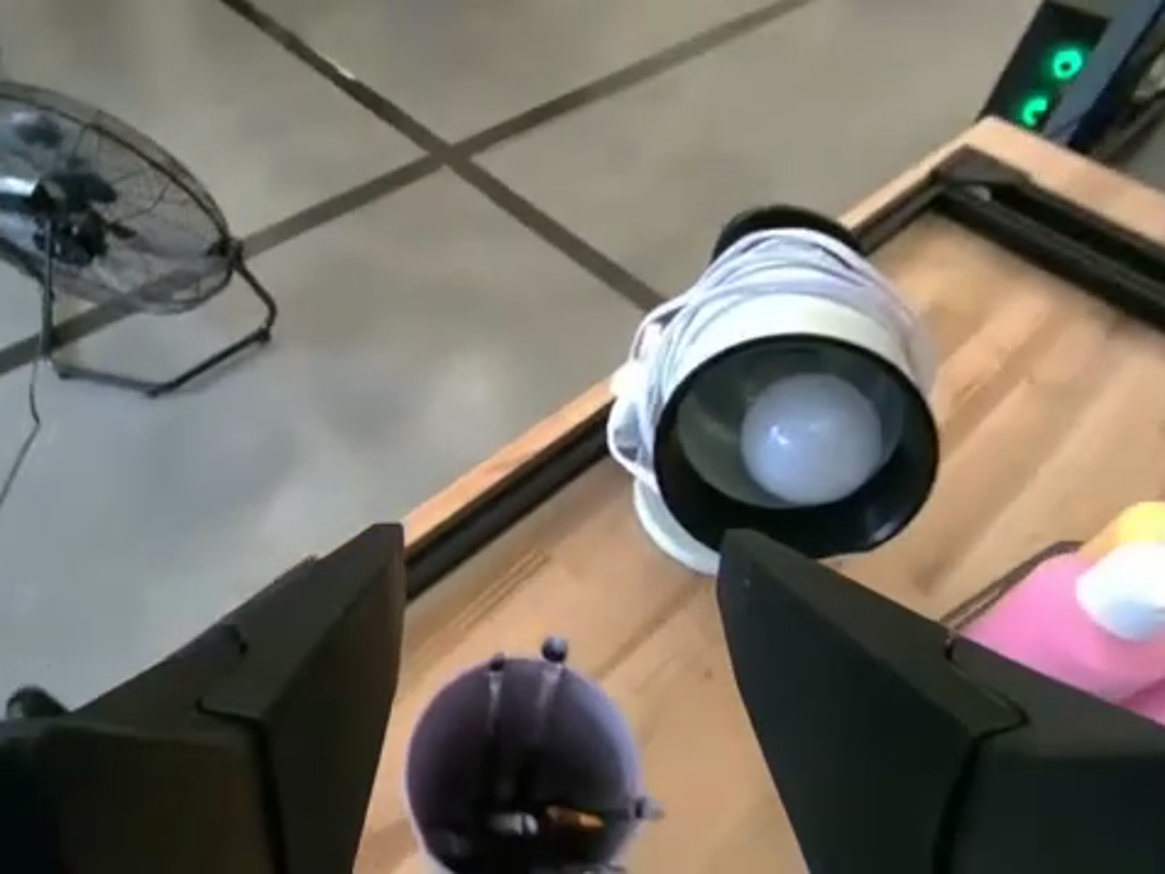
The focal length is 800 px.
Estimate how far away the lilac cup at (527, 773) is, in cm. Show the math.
True size: about 7.7 cm
Opposite edges: (412, 815), (629, 738)
Size in pixels = sqrt((629 - 412)^2 + (815 - 738)^2) = 230 px
Depth = focal length * true size / size in pixels = 800 * 7.7 / 230 = 26.8 cm
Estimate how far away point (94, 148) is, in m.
1.331
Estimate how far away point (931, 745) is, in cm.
6.2
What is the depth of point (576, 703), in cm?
27.4
